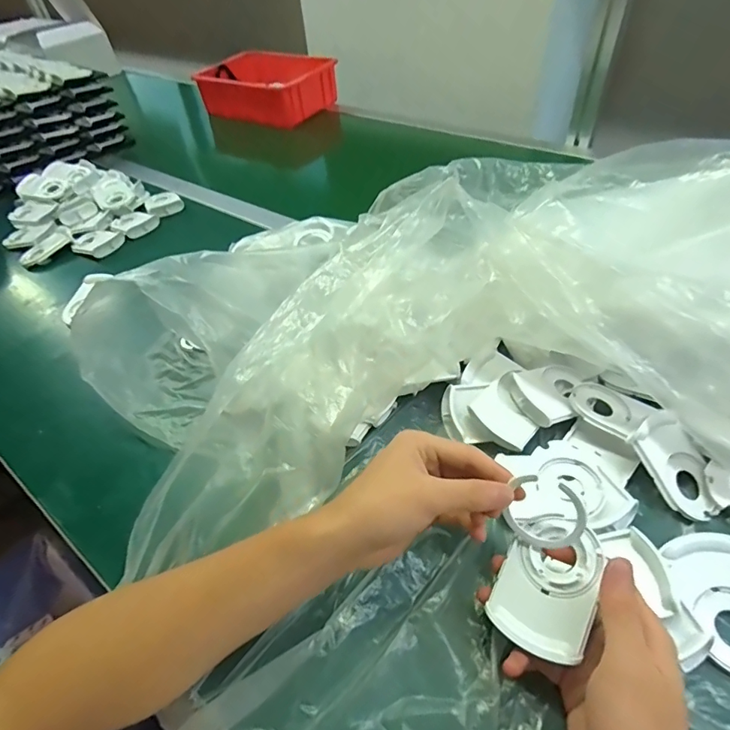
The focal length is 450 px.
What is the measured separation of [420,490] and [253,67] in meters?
1.227

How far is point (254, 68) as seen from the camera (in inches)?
44.84

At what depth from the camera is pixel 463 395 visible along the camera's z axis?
17.15 inches

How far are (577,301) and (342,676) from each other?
1.075 feet

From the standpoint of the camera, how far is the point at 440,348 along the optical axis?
15.89 inches

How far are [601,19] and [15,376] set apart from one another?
970mm

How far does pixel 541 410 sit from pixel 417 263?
17.0 cm

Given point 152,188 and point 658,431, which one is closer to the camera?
point 658,431

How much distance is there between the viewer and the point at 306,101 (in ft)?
3.342

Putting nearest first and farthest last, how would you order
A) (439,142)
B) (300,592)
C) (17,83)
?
(300,592)
(17,83)
(439,142)

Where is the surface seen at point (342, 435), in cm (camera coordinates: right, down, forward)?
(-1.9, 6.0, 38.4)

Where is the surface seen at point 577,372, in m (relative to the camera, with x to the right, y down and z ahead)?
(0.210, 0.008, 0.446)

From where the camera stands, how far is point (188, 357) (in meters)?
0.523

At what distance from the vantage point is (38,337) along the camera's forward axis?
0.566 m

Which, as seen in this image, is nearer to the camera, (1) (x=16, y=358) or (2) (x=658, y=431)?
(2) (x=658, y=431)

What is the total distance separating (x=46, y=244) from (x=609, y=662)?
86.1cm

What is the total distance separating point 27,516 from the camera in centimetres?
137.3

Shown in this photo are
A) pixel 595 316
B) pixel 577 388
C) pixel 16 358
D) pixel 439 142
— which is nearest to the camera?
pixel 595 316

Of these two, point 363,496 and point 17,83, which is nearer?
point 363,496

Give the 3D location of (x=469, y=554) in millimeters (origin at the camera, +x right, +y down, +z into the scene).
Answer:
(78, 142, 341)

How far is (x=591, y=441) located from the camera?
0.401 meters

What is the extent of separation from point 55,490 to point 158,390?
0.130 meters

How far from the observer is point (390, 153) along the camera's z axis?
1.216 metres
